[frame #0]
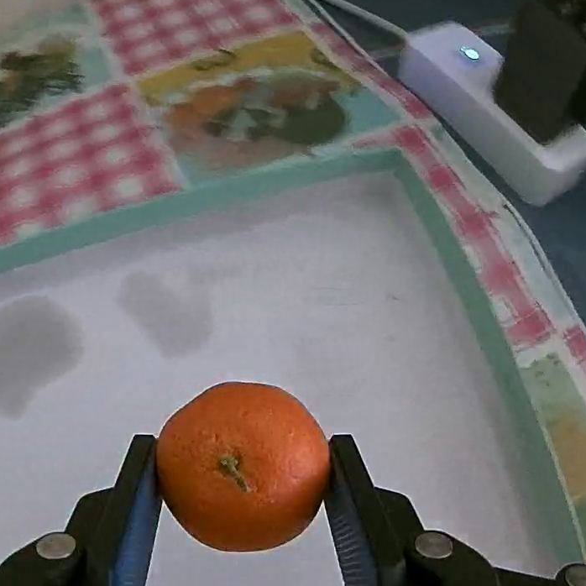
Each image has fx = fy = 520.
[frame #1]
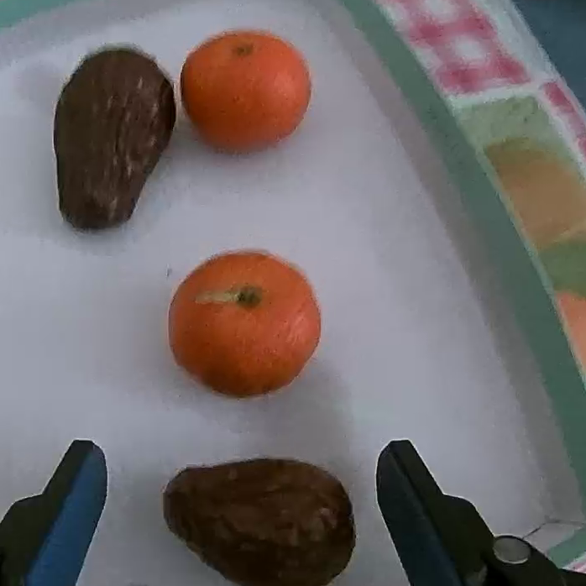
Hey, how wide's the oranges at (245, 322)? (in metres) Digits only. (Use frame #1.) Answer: 0.036
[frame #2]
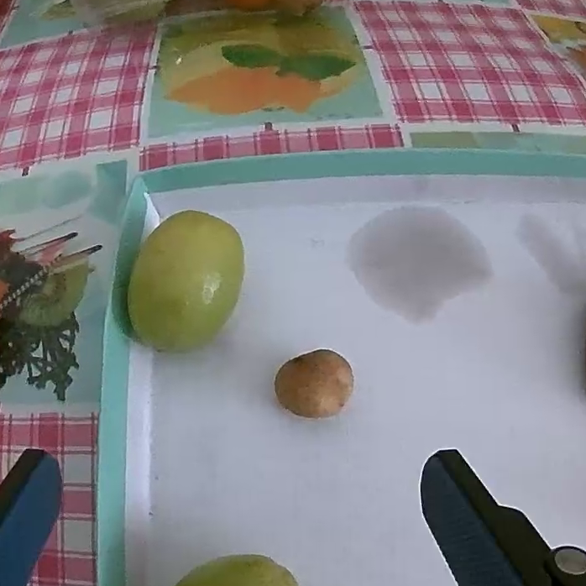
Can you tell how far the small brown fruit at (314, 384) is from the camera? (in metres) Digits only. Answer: 0.167
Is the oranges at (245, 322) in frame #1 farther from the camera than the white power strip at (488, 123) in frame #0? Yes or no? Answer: No
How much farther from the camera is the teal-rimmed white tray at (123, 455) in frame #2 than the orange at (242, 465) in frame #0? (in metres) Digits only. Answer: 0.069
